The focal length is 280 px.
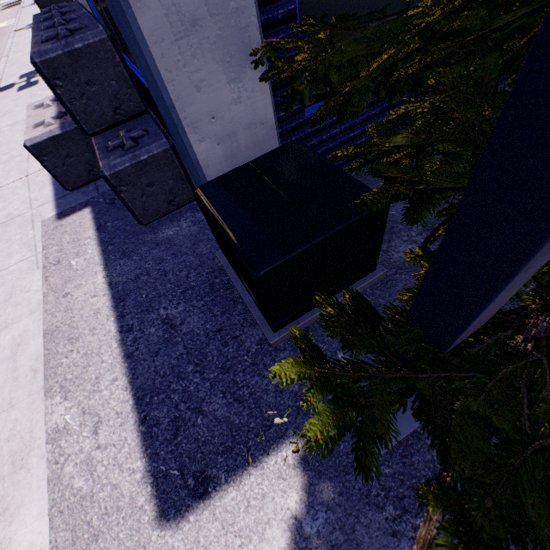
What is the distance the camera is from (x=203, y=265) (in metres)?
3.67

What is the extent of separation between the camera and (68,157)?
186 inches

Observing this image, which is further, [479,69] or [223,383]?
[223,383]

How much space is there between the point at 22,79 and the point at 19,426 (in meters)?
14.1

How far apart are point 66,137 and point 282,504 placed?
5.87 m

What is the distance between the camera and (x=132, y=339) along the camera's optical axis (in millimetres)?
3203

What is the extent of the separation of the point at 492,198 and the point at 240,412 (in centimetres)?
257

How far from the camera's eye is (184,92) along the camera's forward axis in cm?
231

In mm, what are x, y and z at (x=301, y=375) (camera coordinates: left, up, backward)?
(-92, -351, -965)

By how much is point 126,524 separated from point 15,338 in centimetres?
291

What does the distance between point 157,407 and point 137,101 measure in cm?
402

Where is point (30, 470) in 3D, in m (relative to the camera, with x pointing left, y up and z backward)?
(2.37, -1.89, -2.66)

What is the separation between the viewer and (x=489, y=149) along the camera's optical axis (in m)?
0.50

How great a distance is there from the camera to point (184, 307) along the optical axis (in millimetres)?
3336

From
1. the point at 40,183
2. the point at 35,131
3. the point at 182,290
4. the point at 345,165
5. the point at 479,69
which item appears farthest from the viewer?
the point at 40,183

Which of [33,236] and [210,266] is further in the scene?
[33,236]

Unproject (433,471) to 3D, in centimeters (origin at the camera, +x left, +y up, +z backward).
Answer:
(-121, -150, -210)

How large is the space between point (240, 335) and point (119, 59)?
12.5 feet

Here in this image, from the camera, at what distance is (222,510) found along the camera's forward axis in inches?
85.0

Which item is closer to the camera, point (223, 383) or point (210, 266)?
point (223, 383)

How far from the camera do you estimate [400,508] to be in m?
2.02

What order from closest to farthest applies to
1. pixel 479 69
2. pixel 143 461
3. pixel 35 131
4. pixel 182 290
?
1. pixel 479 69
2. pixel 143 461
3. pixel 182 290
4. pixel 35 131

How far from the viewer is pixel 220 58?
229 centimetres
